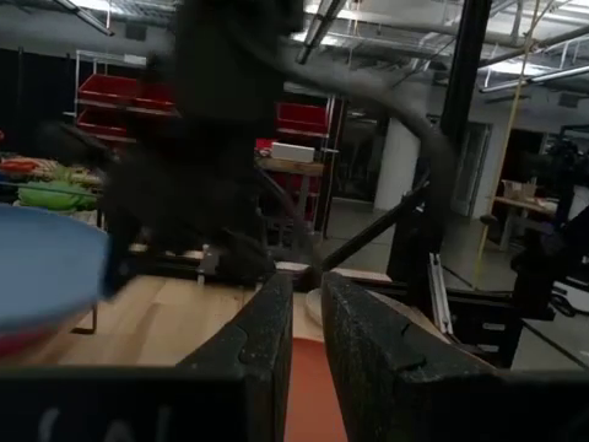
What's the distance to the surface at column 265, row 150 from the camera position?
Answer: The camera is 2672 mm from the surface at column 265, row 150.
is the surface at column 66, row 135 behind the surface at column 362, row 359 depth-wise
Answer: yep
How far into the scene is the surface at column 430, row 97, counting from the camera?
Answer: The depth is 4995 mm.
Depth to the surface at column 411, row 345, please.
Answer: The surface at column 411, row 345 sits about 66 mm away.
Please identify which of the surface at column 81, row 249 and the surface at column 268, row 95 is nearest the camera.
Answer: The surface at column 268, row 95 is closer to the camera.
